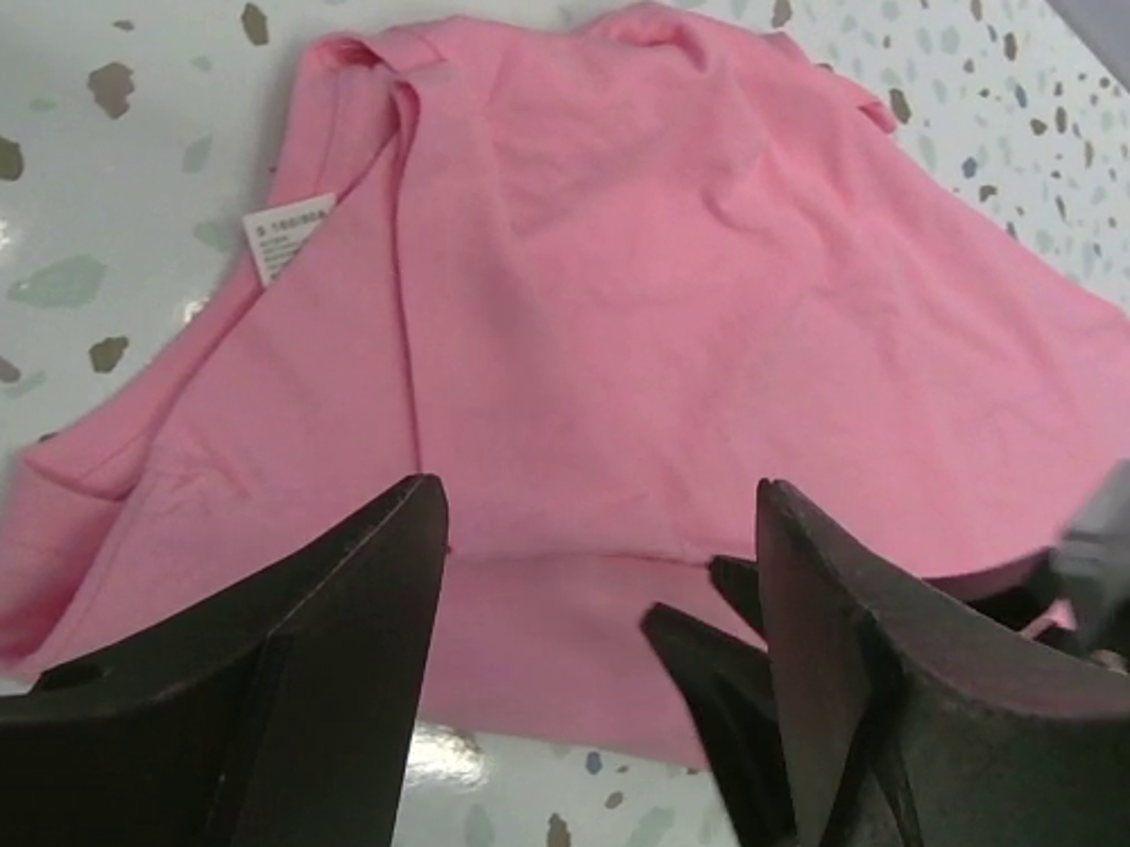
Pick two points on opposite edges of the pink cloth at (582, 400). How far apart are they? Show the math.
True size ≈ 29.0 cm
Edge pixels: (539, 734), (634, 6)
Apparent size = √((634 − 539)² + (734 − 6)²) = 734 px
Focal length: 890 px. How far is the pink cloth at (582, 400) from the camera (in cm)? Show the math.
Depth = focal length × true size ÷ apparent size = 890 × 29.0 ÷ 734 = 35.2 cm
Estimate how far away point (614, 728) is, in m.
0.366
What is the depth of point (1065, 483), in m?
0.585
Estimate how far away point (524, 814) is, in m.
0.340
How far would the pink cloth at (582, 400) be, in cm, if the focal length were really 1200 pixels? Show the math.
Depth = focal length × true size ÷ apparent size = 1200 × 29.0 ÷ 734 = 47.4 cm
